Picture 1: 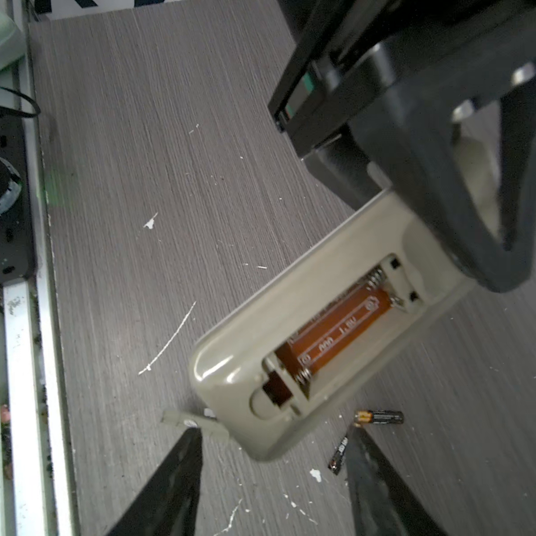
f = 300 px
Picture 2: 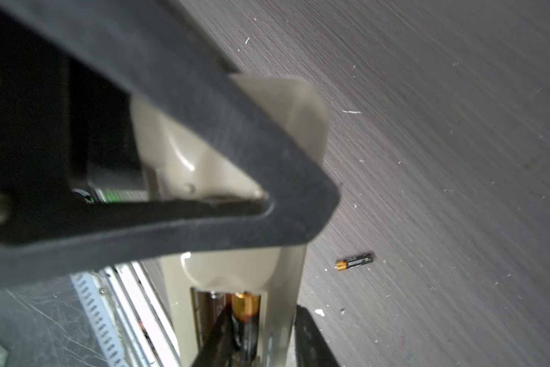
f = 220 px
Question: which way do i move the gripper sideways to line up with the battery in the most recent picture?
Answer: right

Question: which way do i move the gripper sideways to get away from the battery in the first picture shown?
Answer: left

